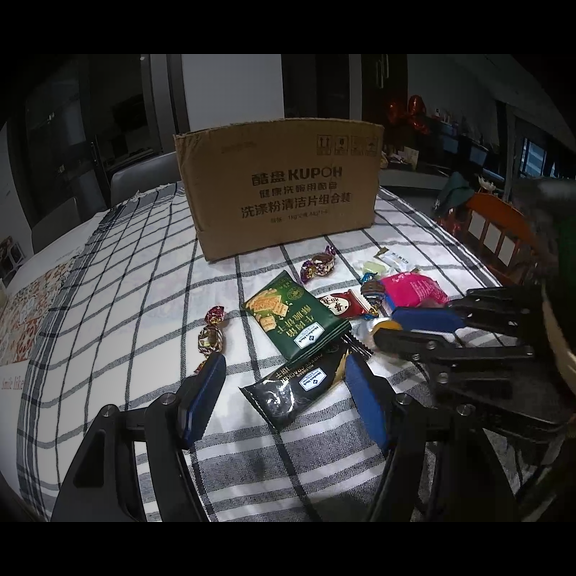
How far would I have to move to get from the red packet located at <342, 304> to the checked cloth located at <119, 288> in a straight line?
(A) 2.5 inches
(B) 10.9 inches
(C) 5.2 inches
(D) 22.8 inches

(B)

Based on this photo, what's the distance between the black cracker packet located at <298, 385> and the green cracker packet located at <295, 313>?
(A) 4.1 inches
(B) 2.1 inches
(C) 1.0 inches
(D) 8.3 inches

(B)

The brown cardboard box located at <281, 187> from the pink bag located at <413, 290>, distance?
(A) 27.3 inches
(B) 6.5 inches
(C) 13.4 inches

(B)

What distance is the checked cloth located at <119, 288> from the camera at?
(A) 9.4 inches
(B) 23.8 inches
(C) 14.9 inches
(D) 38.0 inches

(A)

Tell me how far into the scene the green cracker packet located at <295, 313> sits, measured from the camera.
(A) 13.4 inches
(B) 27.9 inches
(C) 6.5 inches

(C)

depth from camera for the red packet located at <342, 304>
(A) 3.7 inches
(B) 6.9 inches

(B)

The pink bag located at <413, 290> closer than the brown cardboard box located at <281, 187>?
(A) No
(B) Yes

(B)

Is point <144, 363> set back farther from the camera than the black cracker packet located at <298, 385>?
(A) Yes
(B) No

(A)

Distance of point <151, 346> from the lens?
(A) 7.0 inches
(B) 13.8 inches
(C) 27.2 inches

(A)

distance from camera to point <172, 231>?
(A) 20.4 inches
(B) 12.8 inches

(B)

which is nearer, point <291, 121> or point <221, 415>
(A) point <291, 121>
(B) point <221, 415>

(B)

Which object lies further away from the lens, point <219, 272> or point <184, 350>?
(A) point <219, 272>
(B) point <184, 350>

(A)

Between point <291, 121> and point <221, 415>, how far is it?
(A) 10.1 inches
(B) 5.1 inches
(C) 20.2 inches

(A)

